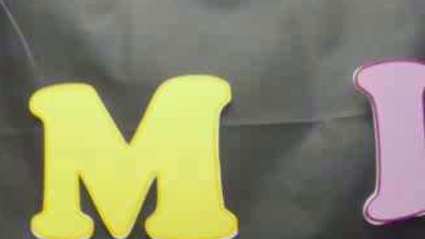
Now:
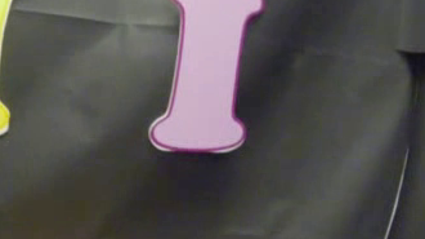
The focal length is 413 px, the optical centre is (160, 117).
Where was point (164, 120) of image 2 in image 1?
[374, 198]
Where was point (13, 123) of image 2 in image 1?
[241, 227]
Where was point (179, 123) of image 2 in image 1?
[386, 197]
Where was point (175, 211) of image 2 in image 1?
out of view
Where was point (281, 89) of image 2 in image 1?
out of view
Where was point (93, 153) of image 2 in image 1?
out of view
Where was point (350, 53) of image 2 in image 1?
out of view
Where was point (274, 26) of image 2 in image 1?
out of view
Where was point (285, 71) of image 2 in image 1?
out of view
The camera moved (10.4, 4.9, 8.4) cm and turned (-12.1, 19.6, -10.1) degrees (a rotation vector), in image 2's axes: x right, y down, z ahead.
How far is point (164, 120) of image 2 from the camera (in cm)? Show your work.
In image 1: (374, 198)
Lens distortion: too large to triangulate
Estimated depth ≈ 62.2 cm
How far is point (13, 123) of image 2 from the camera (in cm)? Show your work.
In image 1: (241, 227)
Lens distortion: too large to triangulate
Estimated depth ≈ 58.3 cm
